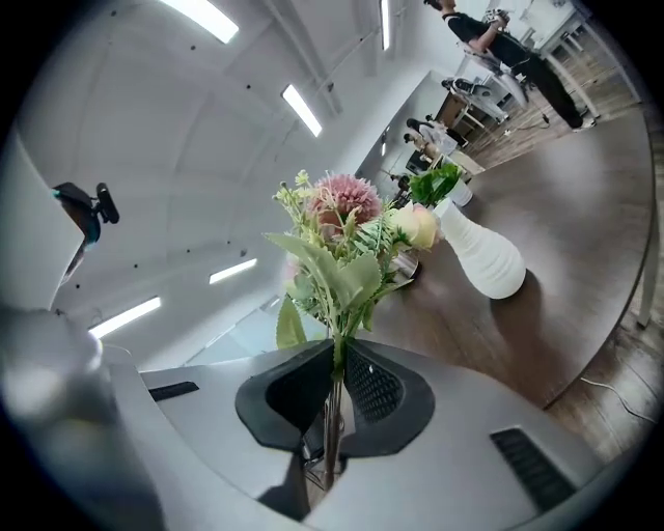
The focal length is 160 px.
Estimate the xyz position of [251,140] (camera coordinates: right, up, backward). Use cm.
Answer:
(-158.5, 225.7, -218.9)

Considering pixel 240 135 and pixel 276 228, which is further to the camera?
pixel 276 228

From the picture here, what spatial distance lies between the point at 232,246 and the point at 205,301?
148.9 cm

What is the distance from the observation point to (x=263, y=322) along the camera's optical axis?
11.998ft

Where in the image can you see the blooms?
(348,240)

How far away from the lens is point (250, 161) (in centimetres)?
251.1

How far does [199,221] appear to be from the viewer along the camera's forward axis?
2357mm

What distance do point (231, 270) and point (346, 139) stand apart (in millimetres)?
4047

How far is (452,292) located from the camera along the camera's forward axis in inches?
15.08

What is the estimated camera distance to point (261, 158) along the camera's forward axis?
268.1cm

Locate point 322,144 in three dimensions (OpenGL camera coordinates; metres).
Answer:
(-0.451, 3.162, -3.529)

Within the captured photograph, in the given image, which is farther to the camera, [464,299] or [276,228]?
[276,228]

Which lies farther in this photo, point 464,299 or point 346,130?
point 346,130

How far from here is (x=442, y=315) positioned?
0.37 m

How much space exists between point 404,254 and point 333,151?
4.07 meters

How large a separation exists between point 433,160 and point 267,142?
3441mm

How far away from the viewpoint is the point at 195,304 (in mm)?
2645

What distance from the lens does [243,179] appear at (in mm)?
2690
